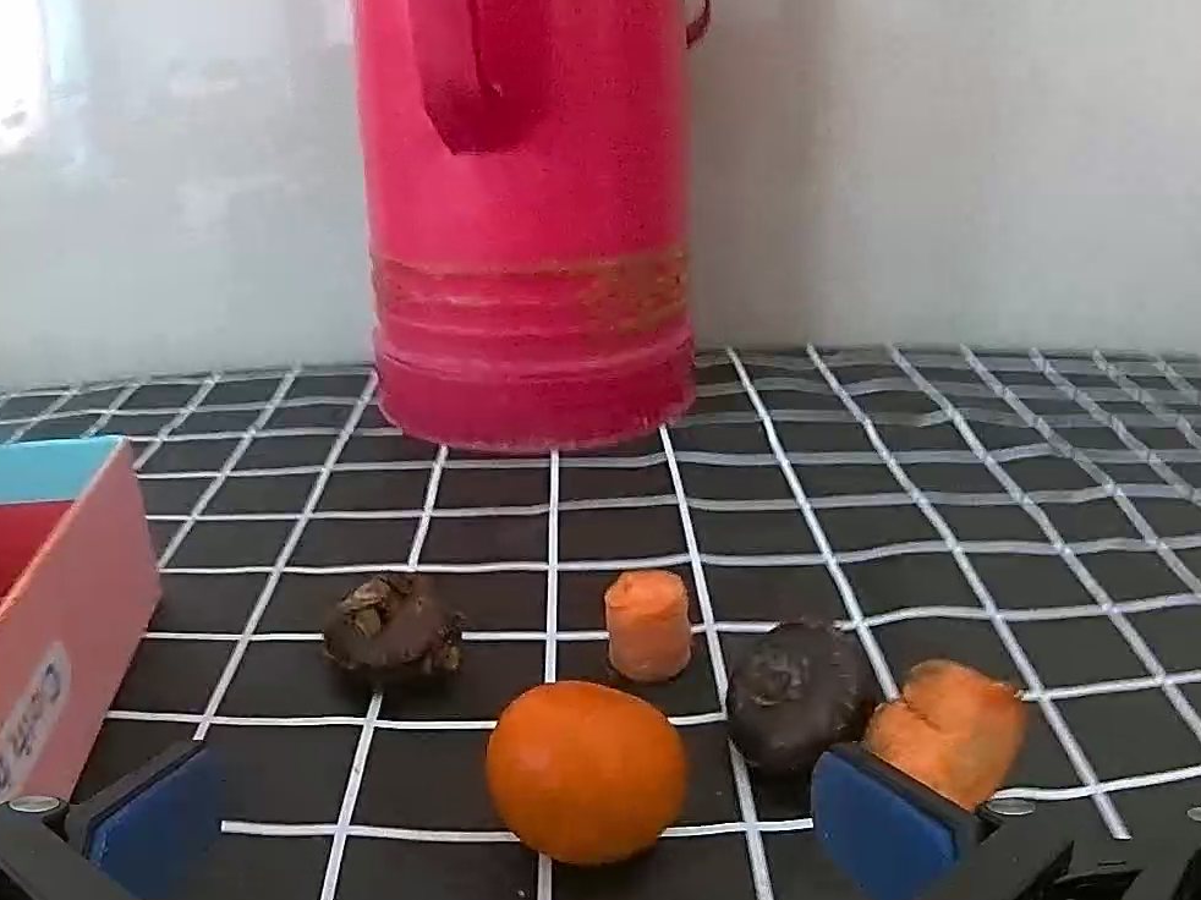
Question: If a grasp were aimed at the exact centre of this view, on which side of the dark brown wrinkled fruit located at column 394, row 632 would the gripper close, left or right?
Answer: right

Question: If the image is split into two equal columns numbered 0 and 1 from the right, which holds the dark brown wrinkled fruit located at column 394, row 632, column 0 or column 1?
Answer: column 1

